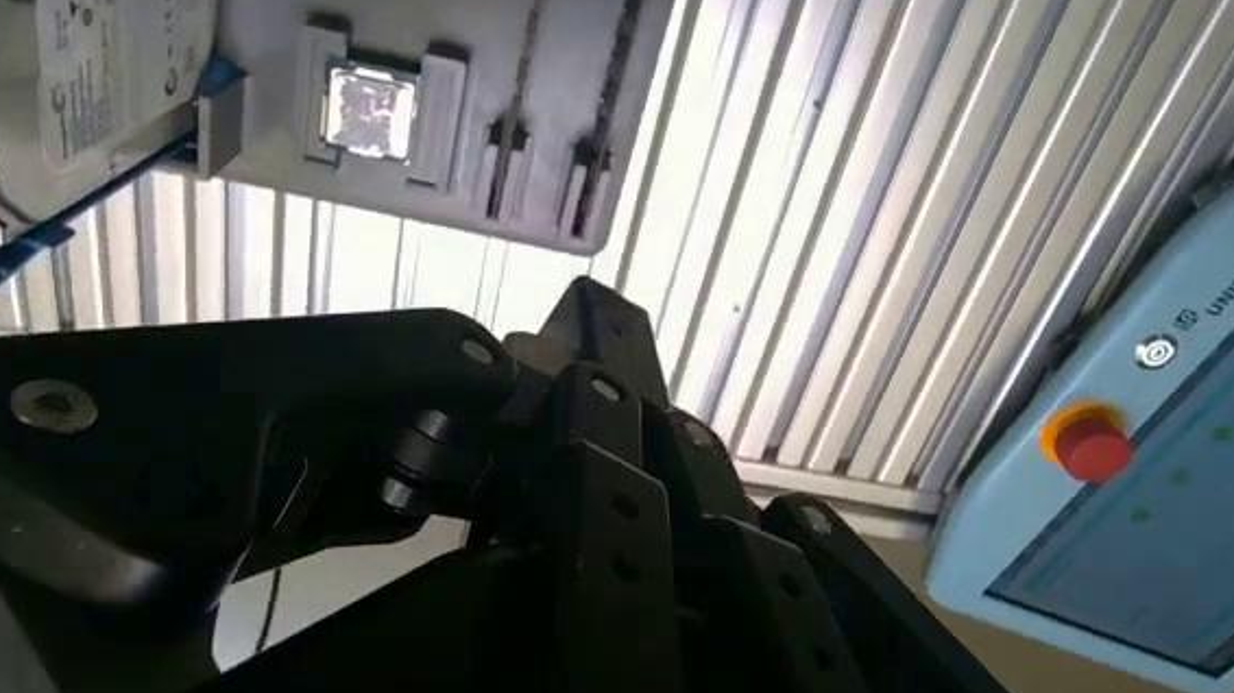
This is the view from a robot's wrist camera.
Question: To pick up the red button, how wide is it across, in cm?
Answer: 2.8 cm

